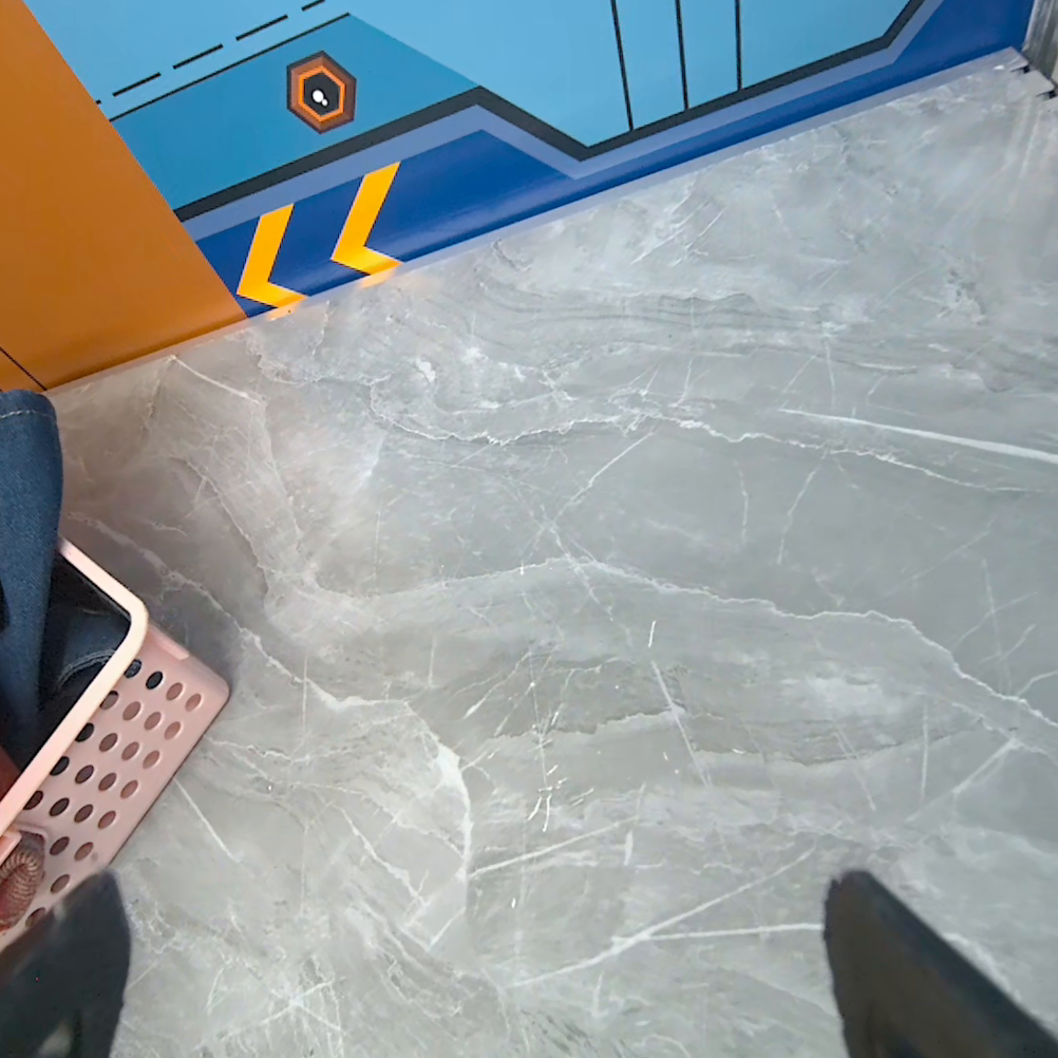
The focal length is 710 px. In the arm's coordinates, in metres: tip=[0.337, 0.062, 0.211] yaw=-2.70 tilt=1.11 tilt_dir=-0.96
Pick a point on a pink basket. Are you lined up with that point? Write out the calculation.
Pink basket: at (114, 753)
Spot straight below the gripper: (654, 990)
Error right in the picture ≈ -0.217 m
Error up in the picture ≈ 0.085 m
Picture right, in the arm's axes = (cos(yaw), sin(yaw)) = (cos(-2.70), sin(-2.70)) = (-0.904, -0.427)
Picture up, in the arm's axes = (-sin(yaw), cos(yaw)) = (0.427, -0.904)
Move = error right × picture right + error up × picture up = -0.217 × (-0.904, -0.427) + 0.085 × (0.427, -0.904) = (0.232, 0.016) m
Target = tip + move = (0.337, 0.062) + (0.232, 0.016) = (0.569, 0.078) m
Length of the move = √(0.232² + 0.016²) = 0.233 m
Lined up (within 0.02 m)? 0.233 ≥ 0.02, so no
